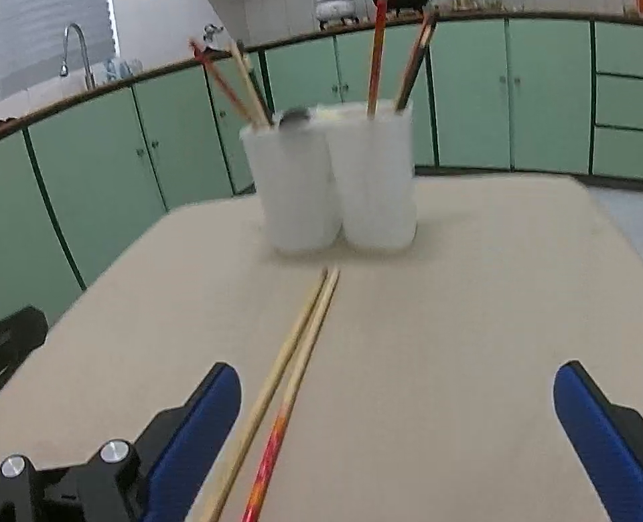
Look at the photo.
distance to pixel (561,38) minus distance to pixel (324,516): 110 centimeters
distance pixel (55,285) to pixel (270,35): 215 centimeters
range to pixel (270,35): 256 centimeters
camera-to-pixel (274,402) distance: 24 centimeters
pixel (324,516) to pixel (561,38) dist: 177 centimeters
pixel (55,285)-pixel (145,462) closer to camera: pixel (145,462)
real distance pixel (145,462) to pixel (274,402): 17 centimeters
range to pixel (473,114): 166 centimeters
